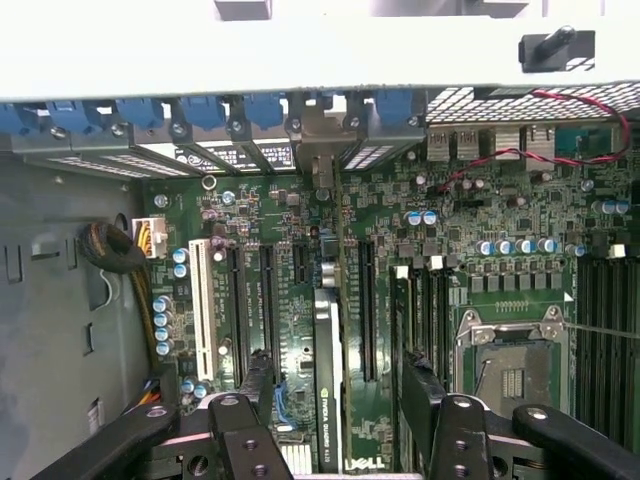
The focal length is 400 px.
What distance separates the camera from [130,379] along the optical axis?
22.8 cm

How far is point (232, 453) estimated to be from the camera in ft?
0.256

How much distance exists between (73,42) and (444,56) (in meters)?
0.089

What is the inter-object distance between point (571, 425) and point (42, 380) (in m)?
0.183

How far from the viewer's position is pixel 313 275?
0.249 m

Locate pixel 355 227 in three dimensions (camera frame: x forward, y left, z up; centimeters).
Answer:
(24.9, -2.3, 1.1)

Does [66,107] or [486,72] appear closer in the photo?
[486,72]

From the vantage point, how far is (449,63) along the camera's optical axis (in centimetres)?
9.5

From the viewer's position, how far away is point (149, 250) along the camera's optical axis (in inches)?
8.65

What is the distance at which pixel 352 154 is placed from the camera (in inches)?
6.90

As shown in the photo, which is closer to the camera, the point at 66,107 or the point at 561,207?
the point at 66,107

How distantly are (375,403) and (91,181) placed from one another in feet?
0.697

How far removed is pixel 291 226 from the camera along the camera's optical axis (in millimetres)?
247

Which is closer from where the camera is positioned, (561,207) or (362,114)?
(362,114)

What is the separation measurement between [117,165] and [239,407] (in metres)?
0.131

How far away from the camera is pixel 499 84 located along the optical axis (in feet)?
0.320

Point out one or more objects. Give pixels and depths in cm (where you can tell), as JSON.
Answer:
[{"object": "gpu", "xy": [328, 391]}, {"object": "bare CPU socket", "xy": [510, 361], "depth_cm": 25.7}, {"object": "blue clips", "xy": [200, 110], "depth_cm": 12.3}, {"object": "motherboard", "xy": [469, 211], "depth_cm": 25.0}, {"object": "silver end bracket", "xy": [317, 151]}]

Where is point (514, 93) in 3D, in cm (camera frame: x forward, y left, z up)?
(11.5, -5.8, 4.5)
